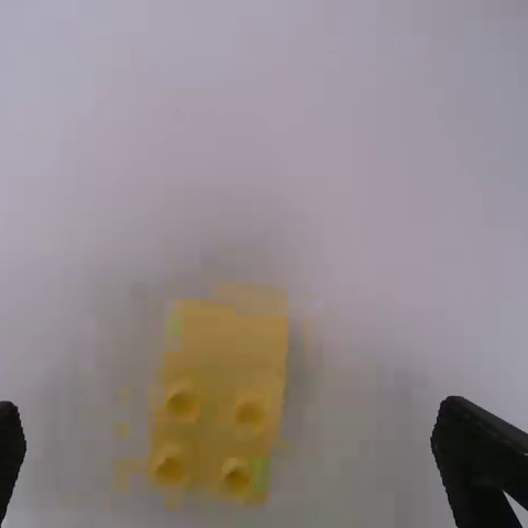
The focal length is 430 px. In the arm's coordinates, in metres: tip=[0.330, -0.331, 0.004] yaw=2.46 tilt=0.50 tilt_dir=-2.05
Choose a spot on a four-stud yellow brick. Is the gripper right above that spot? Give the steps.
Four-stud yellow brick: pixel (223, 408)
Going straight down, the gripper lands at: (235, 406)
Error right in the picture ≈ -0.003 m
Error up in the picture ≈ 0.000 m
Picture right, in the arm's axes = (cos(yaw), sin(yaw)) = (cos(2.46), sin(2.46)) = (-0.777, 0.630)
Picture up, in the arm's axes = (-sin(yaw), cos(yaw)) = (-0.630, -0.777)
Move = error right × picture right + error up × picture up = -0.003 × (-0.777, 0.630) + 0.000 × (-0.630, -0.777) = (0.002, -0.002) m
Target = tip + move = (0.330, -0.331) + (0.002, -0.002) = (0.332, -0.333) m
Length of the move = √(0.002² + (-0.002)²) = 0.003 m
Lined up (within 0.02 m)? 0.003 < 0.02, so yes
